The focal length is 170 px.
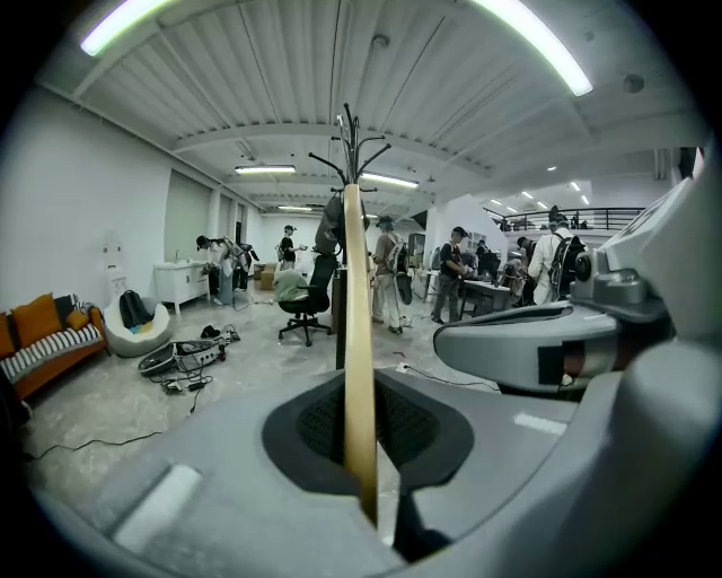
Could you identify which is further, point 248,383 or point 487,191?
point 487,191

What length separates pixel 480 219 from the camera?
4499 mm

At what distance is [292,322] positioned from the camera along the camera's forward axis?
7.765ft

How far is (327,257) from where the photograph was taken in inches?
86.70

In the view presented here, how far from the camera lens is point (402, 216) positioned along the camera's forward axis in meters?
5.267

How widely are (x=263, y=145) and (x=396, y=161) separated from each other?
99.50 inches

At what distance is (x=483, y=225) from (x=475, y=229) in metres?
0.400

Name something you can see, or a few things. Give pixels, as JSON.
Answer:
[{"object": "hanger", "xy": [358, 339]}]

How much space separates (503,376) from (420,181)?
4504 mm

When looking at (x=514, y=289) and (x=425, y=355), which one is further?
(x=514, y=289)

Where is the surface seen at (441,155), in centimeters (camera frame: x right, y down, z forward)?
(136.2, -221.6, 227.3)

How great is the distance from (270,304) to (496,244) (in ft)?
22.009

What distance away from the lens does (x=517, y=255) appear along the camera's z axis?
4.263m

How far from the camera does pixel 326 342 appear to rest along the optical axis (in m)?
2.014

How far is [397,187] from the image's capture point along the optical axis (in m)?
4.046

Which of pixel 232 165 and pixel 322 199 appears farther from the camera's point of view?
pixel 322 199

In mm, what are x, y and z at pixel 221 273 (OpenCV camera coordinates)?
(-2572, -251, 2651)

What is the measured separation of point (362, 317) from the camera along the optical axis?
0.100 metres
